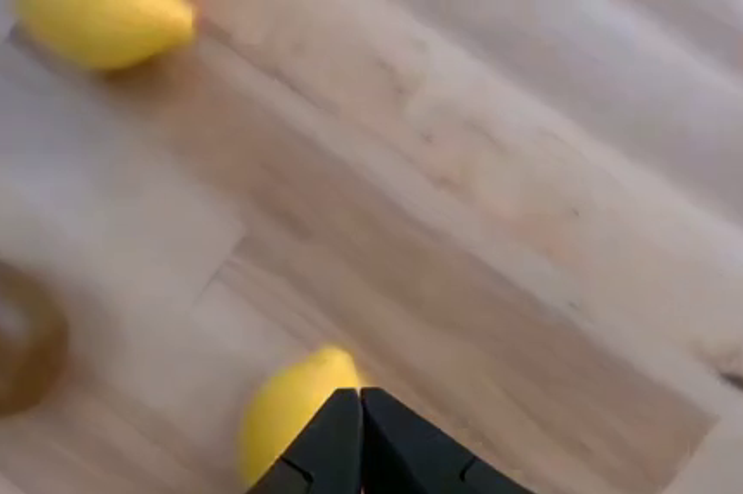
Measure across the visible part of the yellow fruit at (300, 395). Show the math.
Actual size ~ 4.5 cm
Edges: (240, 451), (346, 354)
Size in pixels = sqrt((346 - 240)**2 + (451 - 354)**2) = 144 px
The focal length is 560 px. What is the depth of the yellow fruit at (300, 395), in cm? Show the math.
Distance from the camera = focal length * actual size / size in pixels = 560 * 4.5 / 144 = 17.5 cm
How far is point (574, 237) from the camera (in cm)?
19.4
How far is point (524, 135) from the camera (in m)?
0.20
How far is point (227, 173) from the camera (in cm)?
20.2
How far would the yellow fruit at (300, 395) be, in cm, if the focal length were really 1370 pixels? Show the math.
Distance from the camera = focal length * actual size / size in pixels = 1370 * 4.5 / 144 = 42.8 cm
